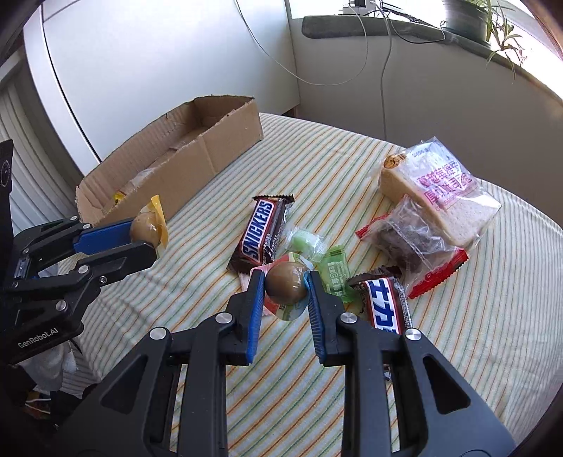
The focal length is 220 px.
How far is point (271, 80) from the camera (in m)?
0.536
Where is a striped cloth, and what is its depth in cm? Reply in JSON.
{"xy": [302, 158], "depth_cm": 25.5}
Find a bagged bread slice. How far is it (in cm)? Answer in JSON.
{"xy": [427, 172], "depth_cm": 16.0}
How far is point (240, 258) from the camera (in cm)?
17.1
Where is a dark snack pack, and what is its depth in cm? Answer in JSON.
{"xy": [257, 248], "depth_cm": 16.4}
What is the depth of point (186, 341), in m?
0.067
